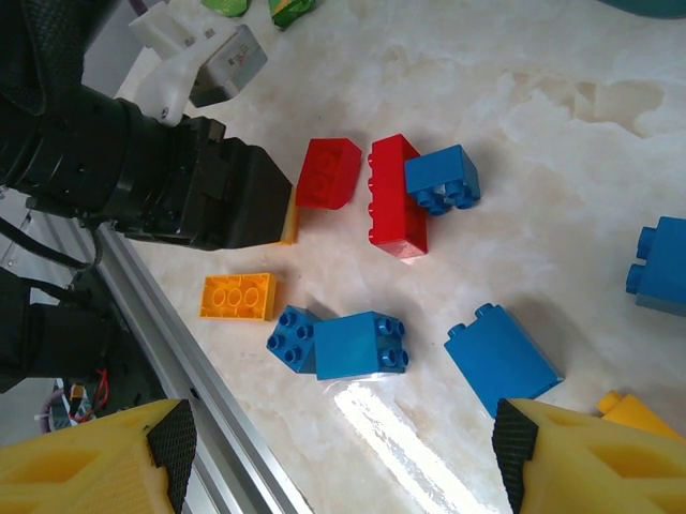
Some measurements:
Question: Which side of the rail at (x=204, y=375), left or right from the camera's view, can a gripper come in from sideways with no risk of bumping the legos at (x=398, y=196)?
Answer: left

Question: Turned a quarter turn clockwise, would the rail at (x=204, y=375) sit above the legos at (x=398, y=196) in the picture?
Answer: yes

